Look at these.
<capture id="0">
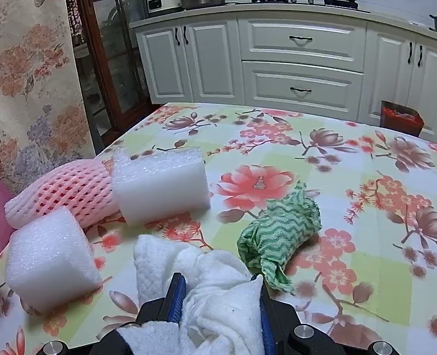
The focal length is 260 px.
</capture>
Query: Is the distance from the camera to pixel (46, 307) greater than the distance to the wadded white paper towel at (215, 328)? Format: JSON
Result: {"value": true}
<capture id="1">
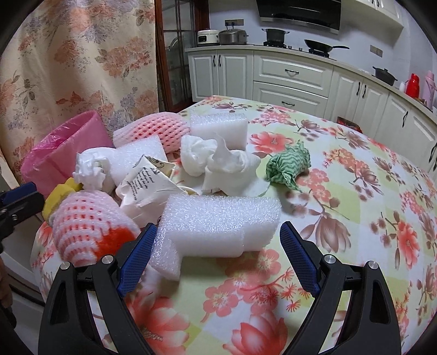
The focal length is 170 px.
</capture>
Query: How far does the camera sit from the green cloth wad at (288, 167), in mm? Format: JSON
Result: {"value_mm": 179}
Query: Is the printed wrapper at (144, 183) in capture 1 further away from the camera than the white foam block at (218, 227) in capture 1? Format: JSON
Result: {"value": true}
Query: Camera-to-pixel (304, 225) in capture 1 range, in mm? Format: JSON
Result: {"value_mm": 161}
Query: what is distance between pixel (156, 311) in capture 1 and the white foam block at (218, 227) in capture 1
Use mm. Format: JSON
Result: {"value_mm": 99}
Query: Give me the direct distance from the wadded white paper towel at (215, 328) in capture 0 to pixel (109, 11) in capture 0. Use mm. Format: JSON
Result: {"value_mm": 2228}
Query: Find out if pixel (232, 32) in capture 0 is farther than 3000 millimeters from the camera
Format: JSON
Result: {"value": false}
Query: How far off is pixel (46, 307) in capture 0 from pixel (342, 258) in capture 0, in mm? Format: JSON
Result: {"value_mm": 250}
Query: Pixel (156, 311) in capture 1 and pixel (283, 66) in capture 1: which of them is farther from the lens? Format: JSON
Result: {"value": "pixel (283, 66) in capture 1"}
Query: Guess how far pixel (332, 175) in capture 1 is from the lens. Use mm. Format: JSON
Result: {"value_mm": 213}
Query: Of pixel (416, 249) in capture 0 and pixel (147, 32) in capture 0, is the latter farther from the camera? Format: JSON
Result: {"value": true}
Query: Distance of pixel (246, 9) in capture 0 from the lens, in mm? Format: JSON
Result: {"value_mm": 1304}
